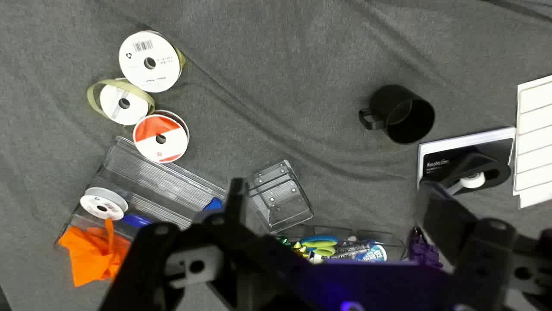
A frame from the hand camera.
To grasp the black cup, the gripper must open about 11.9cm.
